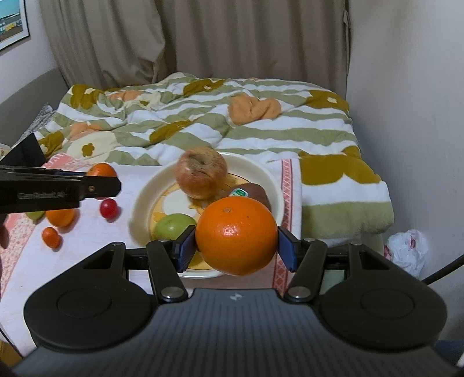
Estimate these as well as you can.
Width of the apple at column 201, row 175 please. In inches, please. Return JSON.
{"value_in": 2.7}
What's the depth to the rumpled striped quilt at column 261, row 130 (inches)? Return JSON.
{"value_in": 30.6}
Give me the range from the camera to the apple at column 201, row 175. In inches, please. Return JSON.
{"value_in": 10.5}
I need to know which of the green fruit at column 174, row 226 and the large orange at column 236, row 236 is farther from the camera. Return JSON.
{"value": "green fruit"}
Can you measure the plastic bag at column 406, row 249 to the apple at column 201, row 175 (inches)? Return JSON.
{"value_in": 23.6}
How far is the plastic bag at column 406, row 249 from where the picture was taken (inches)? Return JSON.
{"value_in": 17.7}
